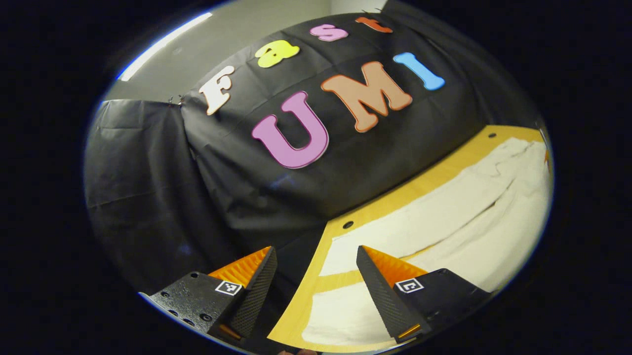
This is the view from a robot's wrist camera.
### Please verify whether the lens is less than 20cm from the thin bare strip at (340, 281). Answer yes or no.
No.

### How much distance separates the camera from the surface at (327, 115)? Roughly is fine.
Close to 58cm.

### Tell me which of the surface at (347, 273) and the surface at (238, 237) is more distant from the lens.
The surface at (238, 237) is the farther one.

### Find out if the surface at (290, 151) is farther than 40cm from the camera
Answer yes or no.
Yes.

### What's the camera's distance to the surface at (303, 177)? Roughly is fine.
Its depth is about 67cm.

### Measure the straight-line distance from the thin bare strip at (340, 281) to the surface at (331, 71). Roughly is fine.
That's roughly 88cm.

